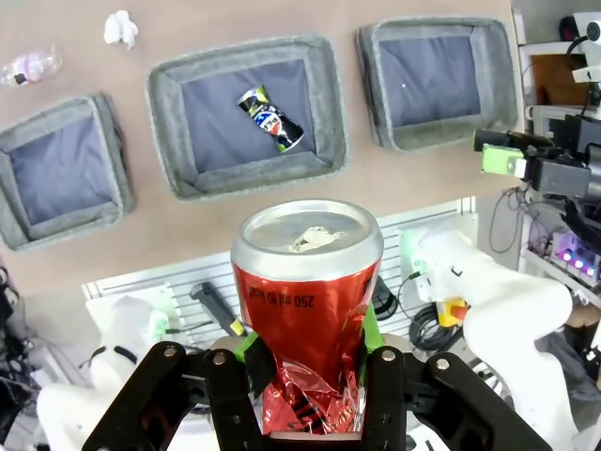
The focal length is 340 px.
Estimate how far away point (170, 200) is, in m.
0.573
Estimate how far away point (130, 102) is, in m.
0.501
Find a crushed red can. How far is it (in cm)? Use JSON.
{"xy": [307, 256], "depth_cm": 9.3}
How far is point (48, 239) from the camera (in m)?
0.491
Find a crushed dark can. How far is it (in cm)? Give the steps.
Pixel: (268, 116)
Edges: (247, 91), (295, 144)
Apparent size = sqrt((295 - 247)**2 + (144 - 91)**2) = 72 px
Physical size ~ 11.1 cm
Depth = focal length * physical size / apparent size = 340 * 11.1 / 72 = 52.4 cm
